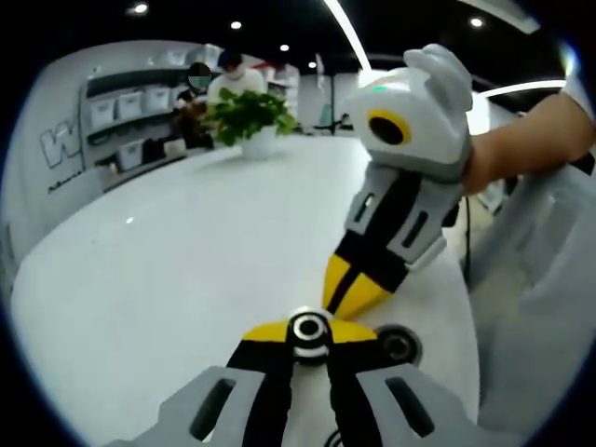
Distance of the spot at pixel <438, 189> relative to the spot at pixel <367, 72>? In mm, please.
About 5510 millimetres, straight-line.
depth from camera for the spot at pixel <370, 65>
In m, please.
About 3.520 metres.
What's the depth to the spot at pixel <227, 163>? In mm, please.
Maybe 694 millimetres.
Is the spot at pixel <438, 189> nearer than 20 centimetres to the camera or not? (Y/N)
Y.
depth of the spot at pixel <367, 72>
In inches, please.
I'd say 144.1 inches.
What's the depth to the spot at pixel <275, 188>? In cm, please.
Maybe 41.1 centimetres.
